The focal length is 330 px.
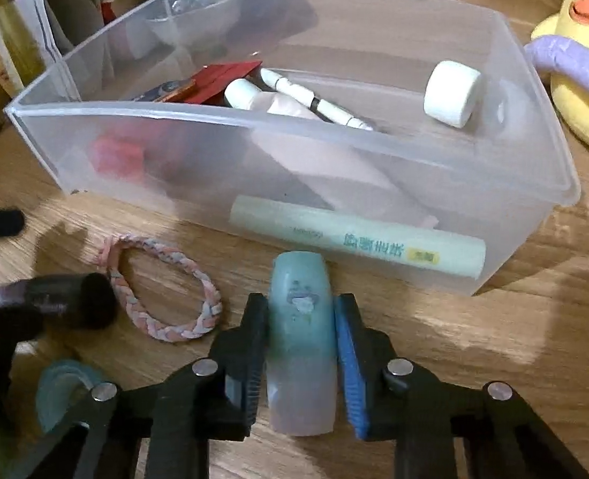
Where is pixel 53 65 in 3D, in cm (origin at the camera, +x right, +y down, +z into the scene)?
(-15.1, -10.6, 14.3)

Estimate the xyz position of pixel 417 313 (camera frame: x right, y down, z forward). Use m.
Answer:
(0.050, 0.031, 0.127)

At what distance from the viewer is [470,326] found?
0.120 metres

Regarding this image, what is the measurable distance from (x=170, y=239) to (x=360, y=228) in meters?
0.097

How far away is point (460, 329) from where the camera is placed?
4.73 inches

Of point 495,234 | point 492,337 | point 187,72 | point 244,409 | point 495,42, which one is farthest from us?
point 187,72

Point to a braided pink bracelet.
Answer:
(164, 290)

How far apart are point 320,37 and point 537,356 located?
0.231 metres

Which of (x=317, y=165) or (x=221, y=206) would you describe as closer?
(x=317, y=165)

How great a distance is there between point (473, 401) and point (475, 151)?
14.8 centimetres

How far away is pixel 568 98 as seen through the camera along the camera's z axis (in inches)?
5.77

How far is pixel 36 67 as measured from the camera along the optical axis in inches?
9.71

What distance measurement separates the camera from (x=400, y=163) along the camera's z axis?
81 mm

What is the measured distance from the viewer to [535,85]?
0.090 meters

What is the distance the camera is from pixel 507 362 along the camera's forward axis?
0.108 metres

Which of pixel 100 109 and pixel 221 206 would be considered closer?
pixel 100 109

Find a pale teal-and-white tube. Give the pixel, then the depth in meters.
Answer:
(300,339), 0.107 meters

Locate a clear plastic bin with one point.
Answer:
[566,188]

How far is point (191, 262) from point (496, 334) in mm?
137

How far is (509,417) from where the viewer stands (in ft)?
0.184
